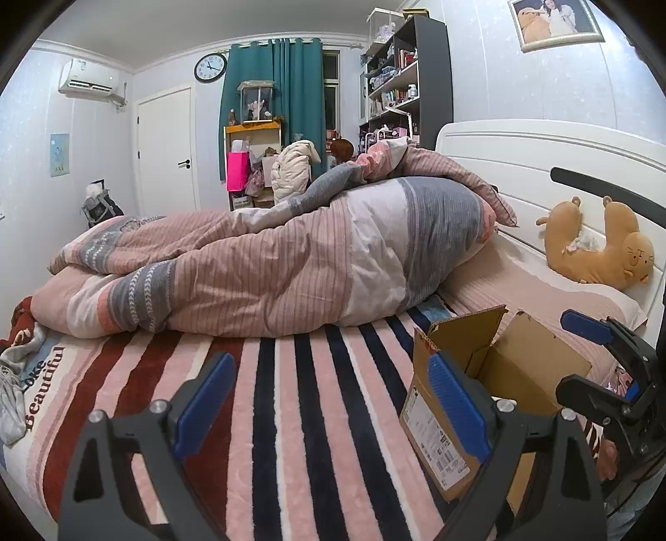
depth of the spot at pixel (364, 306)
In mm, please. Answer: 499 millimetres
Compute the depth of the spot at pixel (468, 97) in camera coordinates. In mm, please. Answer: 1066 millimetres
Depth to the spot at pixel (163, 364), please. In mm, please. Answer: 395 millimetres
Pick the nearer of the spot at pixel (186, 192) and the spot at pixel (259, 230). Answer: The spot at pixel (259, 230)
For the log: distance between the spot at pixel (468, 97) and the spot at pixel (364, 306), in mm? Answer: 1491 millimetres
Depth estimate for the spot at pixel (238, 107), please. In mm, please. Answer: 2173 millimetres
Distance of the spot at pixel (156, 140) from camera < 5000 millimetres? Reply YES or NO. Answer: YES
